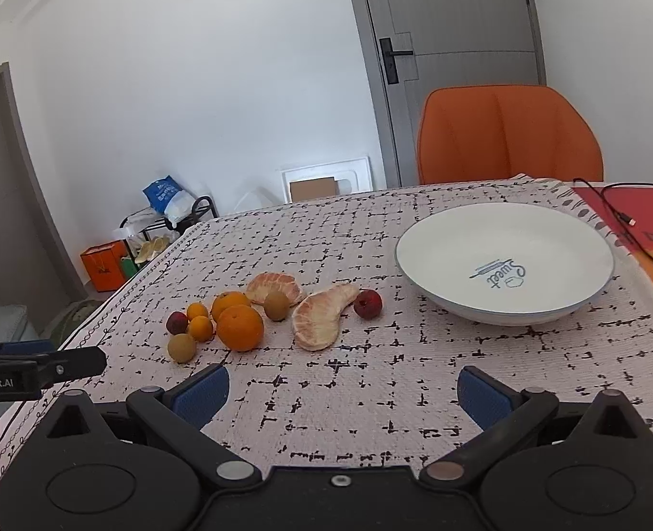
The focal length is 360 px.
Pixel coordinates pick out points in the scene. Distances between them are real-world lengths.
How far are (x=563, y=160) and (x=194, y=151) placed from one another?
1.805m

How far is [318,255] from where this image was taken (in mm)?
424

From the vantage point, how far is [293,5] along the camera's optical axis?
139.3 centimetres

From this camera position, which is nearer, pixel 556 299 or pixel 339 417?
pixel 339 417

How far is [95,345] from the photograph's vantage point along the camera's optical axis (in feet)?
1.183

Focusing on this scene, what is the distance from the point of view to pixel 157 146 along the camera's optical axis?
74.00 inches

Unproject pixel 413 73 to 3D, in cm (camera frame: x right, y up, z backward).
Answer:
(39.3, 89.7, -145.9)

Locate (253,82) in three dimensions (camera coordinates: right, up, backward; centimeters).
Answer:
(-37.8, 93.3, -162.7)

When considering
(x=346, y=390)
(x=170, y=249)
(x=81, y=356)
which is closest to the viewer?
(x=81, y=356)

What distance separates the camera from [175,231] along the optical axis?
1941mm

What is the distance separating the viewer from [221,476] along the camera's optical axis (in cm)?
5.3

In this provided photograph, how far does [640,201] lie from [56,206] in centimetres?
307.2

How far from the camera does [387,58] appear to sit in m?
1.448

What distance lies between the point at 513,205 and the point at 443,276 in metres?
0.126

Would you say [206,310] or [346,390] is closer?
[346,390]

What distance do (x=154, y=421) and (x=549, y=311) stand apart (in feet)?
0.746

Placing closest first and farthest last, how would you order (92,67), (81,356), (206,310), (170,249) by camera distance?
(81,356)
(206,310)
(170,249)
(92,67)

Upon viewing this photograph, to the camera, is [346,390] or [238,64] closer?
[346,390]

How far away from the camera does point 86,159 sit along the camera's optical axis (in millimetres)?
1994

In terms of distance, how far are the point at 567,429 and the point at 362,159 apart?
1742mm

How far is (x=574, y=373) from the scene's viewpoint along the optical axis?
0.192 metres

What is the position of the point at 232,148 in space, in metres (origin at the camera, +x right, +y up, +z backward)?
(-0.511, 0.634, -1.818)

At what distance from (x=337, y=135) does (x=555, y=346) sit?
64.23 inches
